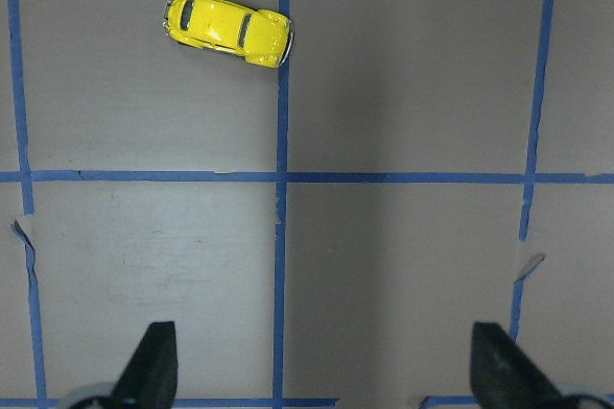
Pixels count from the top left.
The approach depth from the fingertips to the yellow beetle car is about 10.6 inches.
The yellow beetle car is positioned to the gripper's left.
